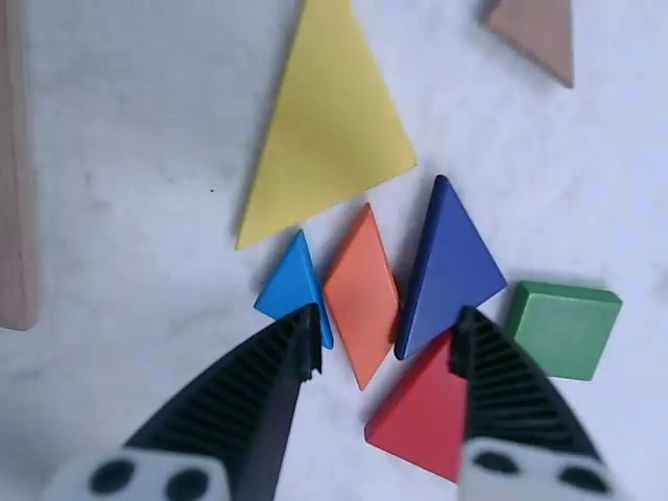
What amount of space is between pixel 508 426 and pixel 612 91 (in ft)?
0.359

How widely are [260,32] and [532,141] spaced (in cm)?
8.9

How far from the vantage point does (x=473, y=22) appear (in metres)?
0.134

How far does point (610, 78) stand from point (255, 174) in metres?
0.110

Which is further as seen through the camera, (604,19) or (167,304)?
(167,304)

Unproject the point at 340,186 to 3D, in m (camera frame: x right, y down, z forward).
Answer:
(-0.002, -0.020, 0.148)

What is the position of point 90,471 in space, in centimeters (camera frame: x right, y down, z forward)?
(-3.8, 3.3, 7.0)

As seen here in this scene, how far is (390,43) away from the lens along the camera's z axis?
0.450ft

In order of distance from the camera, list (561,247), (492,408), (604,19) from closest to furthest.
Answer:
(492,408), (604,19), (561,247)

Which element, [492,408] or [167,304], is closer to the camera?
[492,408]

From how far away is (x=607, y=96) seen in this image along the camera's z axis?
141 millimetres

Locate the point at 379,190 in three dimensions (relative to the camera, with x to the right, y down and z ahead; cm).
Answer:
(1.1, -2.0, 15.5)

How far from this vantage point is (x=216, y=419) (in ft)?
0.285

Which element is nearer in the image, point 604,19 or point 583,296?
point 604,19

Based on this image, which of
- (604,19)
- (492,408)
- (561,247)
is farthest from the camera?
(561,247)

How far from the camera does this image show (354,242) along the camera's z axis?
15.6cm

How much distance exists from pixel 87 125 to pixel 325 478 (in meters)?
0.170

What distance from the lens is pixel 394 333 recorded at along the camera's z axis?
0.170 m

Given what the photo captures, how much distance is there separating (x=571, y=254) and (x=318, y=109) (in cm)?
9.8

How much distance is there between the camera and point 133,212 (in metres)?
0.162

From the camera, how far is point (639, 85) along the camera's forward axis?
13.9 cm

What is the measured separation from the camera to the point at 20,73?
0.138m

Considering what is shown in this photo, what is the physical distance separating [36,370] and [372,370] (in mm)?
137
